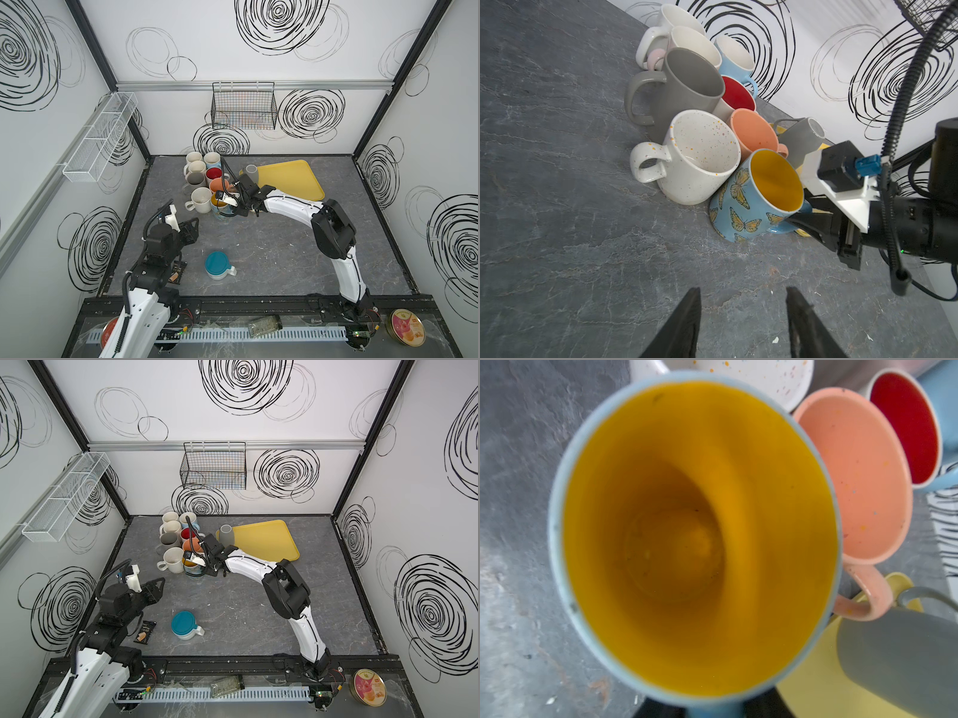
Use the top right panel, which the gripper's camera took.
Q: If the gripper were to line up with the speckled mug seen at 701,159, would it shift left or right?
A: Left.
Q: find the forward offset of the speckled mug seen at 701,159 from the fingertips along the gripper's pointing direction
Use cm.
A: Around 23.8 centimeters.
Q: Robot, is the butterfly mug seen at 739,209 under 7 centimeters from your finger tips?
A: No.
